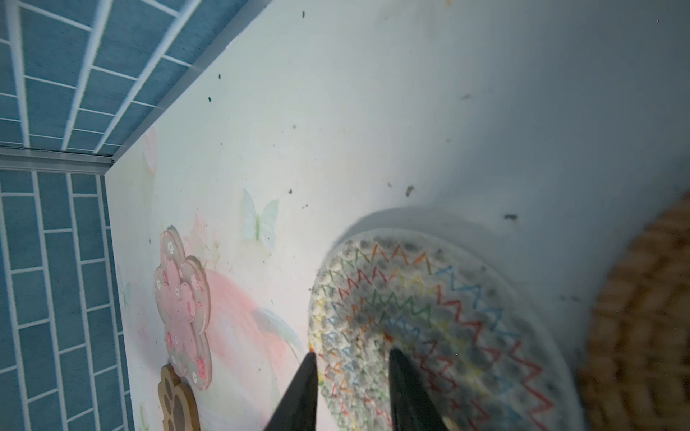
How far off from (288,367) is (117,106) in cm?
38.8

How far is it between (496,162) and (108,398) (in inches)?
31.28

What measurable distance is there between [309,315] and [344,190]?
66 mm

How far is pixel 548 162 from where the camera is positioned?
0.223 ft

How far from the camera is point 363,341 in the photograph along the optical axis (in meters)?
0.102

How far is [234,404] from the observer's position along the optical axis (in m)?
0.202

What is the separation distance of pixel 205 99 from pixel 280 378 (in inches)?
7.91

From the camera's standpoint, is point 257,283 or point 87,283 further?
point 87,283

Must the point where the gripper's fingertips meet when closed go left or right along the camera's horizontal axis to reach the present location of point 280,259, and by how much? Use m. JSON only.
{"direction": "left", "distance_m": 0.041}

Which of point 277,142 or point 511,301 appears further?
point 277,142

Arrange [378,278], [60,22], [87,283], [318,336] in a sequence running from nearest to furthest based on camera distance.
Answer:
1. [378,278]
2. [318,336]
3. [60,22]
4. [87,283]

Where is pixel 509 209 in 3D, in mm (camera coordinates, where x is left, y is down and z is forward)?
(-48, -4, 74)

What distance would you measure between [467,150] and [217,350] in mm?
241

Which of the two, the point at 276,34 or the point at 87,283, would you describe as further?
the point at 87,283

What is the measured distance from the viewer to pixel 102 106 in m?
0.314

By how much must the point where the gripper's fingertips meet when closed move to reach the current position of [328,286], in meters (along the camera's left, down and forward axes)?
(0.010, -0.023, 0.022)

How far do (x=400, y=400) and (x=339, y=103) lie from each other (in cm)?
11.0

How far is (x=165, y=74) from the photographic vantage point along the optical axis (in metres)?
0.262

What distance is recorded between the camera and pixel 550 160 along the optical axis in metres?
0.068

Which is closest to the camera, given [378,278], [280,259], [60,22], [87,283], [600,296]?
[600,296]

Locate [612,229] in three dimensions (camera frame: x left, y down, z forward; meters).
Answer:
(-0.066, 0.001, 0.061)

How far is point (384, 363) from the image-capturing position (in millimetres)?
97

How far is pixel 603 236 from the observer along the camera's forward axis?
6.2 centimetres

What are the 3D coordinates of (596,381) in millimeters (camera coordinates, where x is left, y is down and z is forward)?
(-63, 37, 62)

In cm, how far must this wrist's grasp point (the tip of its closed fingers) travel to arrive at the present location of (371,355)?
1.2

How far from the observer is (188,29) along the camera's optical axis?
20.3 cm

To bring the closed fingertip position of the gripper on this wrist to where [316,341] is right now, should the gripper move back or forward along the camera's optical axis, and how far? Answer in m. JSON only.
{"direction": "forward", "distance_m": 0.031}
